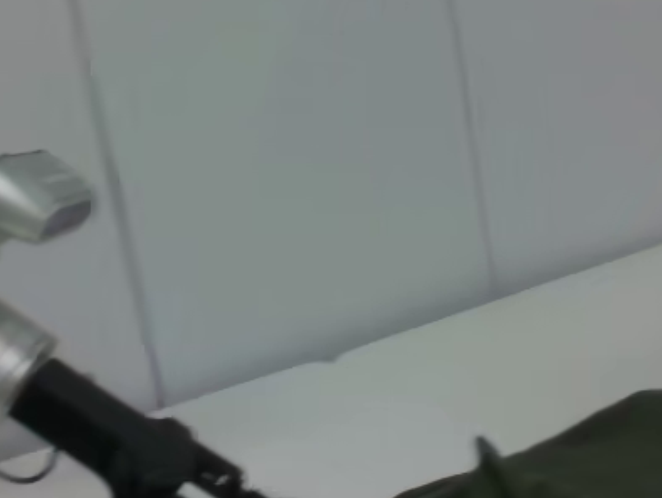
camera range to point (x=622, y=281) = 107 centimetres
depth offset point (x=498, y=370) relative to point (x=195, y=468) = 30 centimetres
point (x=410, y=123) range from camera = 101 centimetres
measured depth of point (x=609, y=101) = 113 centimetres
estimated 3D distance, point (x=609, y=101) to point (x=518, y=10) = 16 centimetres
d(point (x=622, y=281), point (x=410, y=123)) = 27 centimetres
